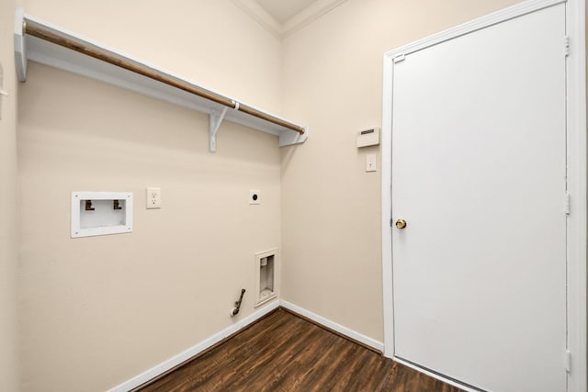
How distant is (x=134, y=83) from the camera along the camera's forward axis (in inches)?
45.4

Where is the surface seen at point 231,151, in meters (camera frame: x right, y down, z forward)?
(-0.48, -0.33, 1.64)

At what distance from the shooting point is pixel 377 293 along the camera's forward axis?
150cm

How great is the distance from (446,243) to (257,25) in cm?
219

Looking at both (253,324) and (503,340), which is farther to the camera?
(253,324)

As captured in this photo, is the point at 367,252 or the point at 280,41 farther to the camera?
the point at 280,41

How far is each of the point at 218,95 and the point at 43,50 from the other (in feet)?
2.32

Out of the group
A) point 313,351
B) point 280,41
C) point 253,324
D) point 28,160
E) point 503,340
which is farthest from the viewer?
point 280,41

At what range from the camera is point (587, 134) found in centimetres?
95

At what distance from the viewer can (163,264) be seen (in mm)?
1284

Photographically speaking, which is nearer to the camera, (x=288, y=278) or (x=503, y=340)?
(x=503, y=340)

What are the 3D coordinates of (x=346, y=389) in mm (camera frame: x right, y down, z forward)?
(289, 1059, 1186)

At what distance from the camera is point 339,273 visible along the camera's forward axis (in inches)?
66.6

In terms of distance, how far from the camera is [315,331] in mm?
1688

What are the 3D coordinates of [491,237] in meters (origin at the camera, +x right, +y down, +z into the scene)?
(1.03, 0.22, 1.13)

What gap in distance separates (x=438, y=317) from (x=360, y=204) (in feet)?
2.65

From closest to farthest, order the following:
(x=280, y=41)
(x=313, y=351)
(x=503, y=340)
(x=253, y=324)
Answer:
(x=503, y=340), (x=313, y=351), (x=253, y=324), (x=280, y=41)

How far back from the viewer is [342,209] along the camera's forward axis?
1.68 meters

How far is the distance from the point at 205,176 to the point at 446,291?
1648 millimetres

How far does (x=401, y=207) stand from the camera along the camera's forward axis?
1.39 meters

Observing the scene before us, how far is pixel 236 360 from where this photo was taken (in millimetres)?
1382

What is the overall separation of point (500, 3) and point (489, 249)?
4.16ft

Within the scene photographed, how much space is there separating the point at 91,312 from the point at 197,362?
2.25 ft
